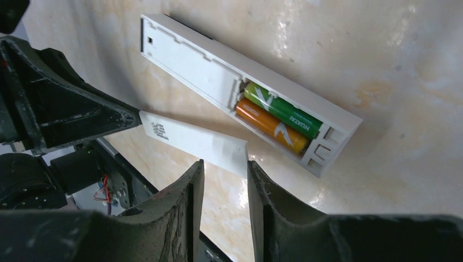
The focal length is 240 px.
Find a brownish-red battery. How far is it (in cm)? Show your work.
Location: (267, 123)
Edge pixels: (237, 103), (305, 148)
Apparent size = √((305 - 237)² + (148 - 103)²) = 82 px
Physical size ≈ 4.3 cm
Depth = focal length · physical size / apparent size = 240 · 4.3 / 82 = 12.6 cm
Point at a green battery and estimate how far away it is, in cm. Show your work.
Location: (295, 117)
Edge pixels: (245, 88), (318, 131)
Apparent size = √((318 - 245)² + (131 - 88)²) = 85 px
Physical size ≈ 4.3 cm
Depth = focal length · physical size / apparent size = 240 · 4.3 / 85 = 12.1 cm
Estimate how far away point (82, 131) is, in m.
0.217
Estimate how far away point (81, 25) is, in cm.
28.1
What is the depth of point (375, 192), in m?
0.121
